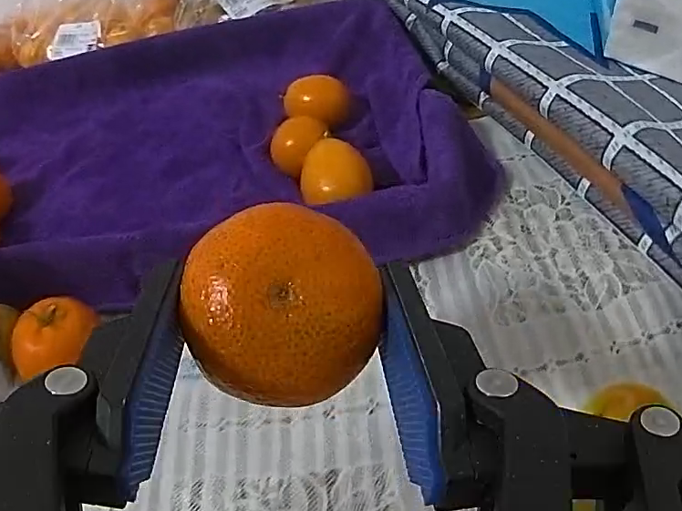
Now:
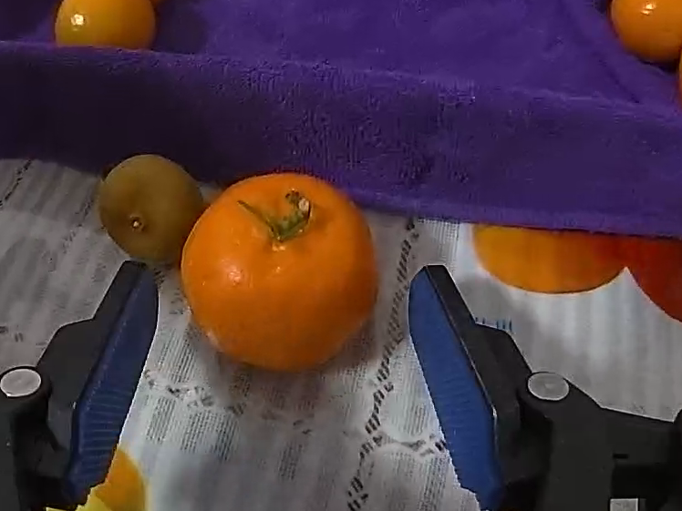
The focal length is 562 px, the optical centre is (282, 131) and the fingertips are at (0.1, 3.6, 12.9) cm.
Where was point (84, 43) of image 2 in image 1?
out of view
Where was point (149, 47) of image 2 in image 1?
out of view
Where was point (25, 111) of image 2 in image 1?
out of view
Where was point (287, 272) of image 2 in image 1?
[48, 340]
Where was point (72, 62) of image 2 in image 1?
out of view
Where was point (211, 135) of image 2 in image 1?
[27, 288]
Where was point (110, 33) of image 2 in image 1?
out of view
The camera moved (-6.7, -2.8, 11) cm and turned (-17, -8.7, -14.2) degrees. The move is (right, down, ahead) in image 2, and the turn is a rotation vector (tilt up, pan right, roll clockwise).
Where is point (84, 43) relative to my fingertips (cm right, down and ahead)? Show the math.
Match in image 1: out of view, so can't triangulate
Depth by eye ≈ 16.9 cm
Right of the camera ≈ -6.3 cm
Down from the camera ≈ -2.8 cm
From the fingertips = (right, down, depth) - fingertips = (-6.3, -2.8, 16.9) - (0.1, 3.6, 12.9) = (-6.4, -6.4, 4.0) cm
Would the fingertips close on that exact spot? no
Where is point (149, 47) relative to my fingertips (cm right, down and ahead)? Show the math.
Match in image 1: out of view, so can't triangulate
Depth by eye ≈ 18.4 cm
Right of the camera ≈ -4.5 cm
Down from the camera ≈ -2.8 cm
From the fingertips = (right, down, depth) - fingertips = (-4.5, -2.8, 18.4) - (0.1, 3.6, 12.9) = (-4.6, -6.4, 5.5) cm
Would the fingertips close on that exact spot? no
